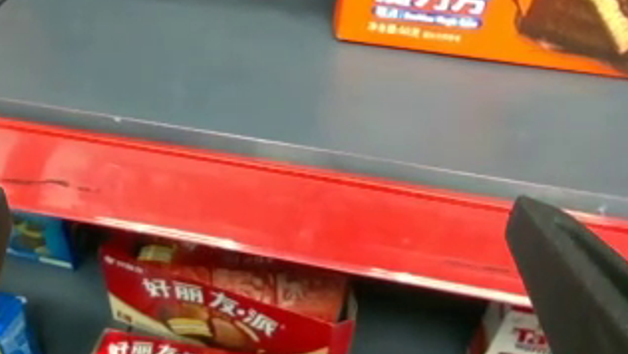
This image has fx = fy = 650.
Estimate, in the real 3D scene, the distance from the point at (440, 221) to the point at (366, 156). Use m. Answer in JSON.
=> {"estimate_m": 0.039}
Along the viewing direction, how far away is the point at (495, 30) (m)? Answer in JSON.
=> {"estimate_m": 0.322}
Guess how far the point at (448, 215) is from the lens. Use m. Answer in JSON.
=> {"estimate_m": 0.267}
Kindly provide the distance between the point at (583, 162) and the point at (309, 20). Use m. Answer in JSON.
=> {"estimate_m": 0.154}
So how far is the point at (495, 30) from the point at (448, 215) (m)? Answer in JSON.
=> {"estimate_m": 0.104}
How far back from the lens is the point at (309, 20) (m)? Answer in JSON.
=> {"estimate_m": 0.356}
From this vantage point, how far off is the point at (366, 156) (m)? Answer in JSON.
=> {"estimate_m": 0.273}
